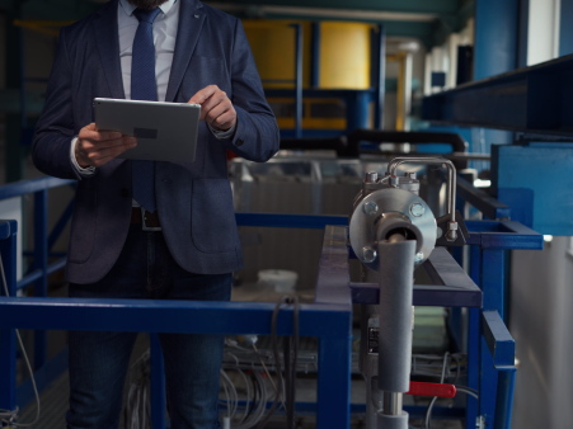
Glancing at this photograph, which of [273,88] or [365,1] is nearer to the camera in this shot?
[273,88]

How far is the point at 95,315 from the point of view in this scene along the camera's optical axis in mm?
1546

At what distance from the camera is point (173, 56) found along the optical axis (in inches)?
89.7

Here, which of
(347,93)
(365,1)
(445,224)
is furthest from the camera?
(365,1)

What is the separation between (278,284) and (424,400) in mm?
885

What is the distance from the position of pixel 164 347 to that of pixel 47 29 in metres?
8.02

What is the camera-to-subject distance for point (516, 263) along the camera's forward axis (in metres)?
6.49

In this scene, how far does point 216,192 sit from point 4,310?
828 millimetres

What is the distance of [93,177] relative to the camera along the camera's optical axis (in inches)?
89.9

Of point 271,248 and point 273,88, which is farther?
point 273,88

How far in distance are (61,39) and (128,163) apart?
1.27ft

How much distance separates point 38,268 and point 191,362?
2638 mm

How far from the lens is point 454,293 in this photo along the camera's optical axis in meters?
1.72

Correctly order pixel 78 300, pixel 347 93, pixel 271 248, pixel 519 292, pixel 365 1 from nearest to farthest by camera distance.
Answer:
pixel 78 300 → pixel 271 248 → pixel 519 292 → pixel 347 93 → pixel 365 1

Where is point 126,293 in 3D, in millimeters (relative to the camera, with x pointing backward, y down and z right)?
(-2230, 193, -388)

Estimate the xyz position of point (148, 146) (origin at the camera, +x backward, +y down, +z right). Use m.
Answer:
(-2.07, -0.15, -0.31)

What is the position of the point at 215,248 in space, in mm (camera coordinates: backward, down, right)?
(-2257, 82, -174)

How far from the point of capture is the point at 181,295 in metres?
2.24

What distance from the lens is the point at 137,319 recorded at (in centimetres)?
154

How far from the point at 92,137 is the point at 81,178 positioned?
253 mm

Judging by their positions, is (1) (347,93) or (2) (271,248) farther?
(1) (347,93)

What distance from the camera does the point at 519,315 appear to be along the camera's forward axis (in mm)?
6339

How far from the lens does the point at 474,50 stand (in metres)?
7.12
